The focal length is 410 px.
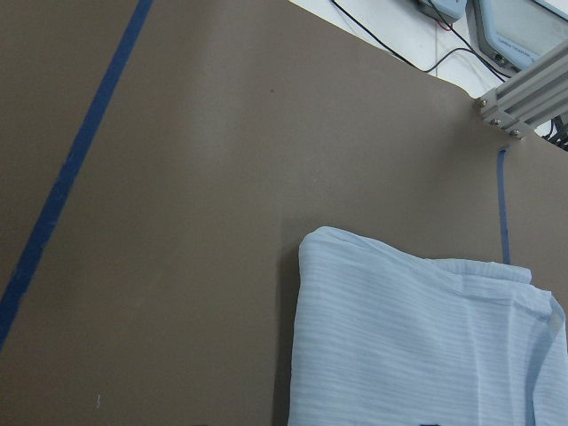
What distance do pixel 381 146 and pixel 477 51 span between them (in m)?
0.48

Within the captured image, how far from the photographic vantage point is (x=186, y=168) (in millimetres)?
301

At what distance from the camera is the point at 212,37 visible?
0.35 meters

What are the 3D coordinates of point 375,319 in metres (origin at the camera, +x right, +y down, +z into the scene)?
(0.072, 0.082, 0.325)

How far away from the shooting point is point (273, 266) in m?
0.30

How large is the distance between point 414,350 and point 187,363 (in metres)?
0.18

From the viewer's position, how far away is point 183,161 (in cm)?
30.1

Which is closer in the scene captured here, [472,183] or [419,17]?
[472,183]

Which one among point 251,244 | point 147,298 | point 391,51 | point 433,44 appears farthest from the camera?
point 433,44

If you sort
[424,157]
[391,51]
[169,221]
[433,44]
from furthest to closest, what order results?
[433,44] > [391,51] > [424,157] > [169,221]

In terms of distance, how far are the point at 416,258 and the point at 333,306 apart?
4.00 inches

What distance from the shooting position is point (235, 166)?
0.32 metres

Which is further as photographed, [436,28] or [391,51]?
[436,28]

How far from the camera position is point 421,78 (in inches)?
18.14

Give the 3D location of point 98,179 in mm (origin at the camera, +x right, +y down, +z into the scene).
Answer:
(-122, -23, 271)

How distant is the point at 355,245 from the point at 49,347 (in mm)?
223

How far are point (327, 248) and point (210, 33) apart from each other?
0.21 metres

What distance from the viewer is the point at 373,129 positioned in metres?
0.40

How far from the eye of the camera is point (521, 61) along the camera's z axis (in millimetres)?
730

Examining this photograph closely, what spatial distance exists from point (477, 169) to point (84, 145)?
38.5 centimetres

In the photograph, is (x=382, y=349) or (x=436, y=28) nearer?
(x=382, y=349)

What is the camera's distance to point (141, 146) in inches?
11.48

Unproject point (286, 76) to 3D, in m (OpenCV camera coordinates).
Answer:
(0.002, -0.126, 0.374)
